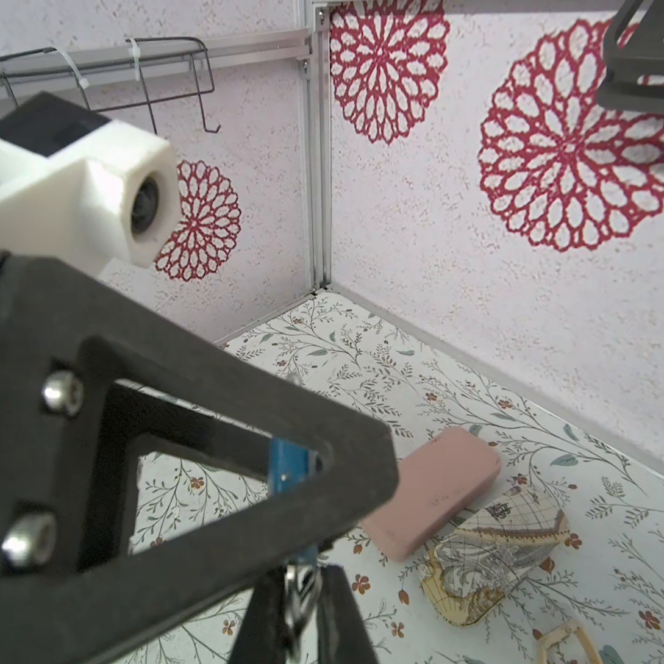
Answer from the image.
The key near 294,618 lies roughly 14 millimetres from the fingertips.
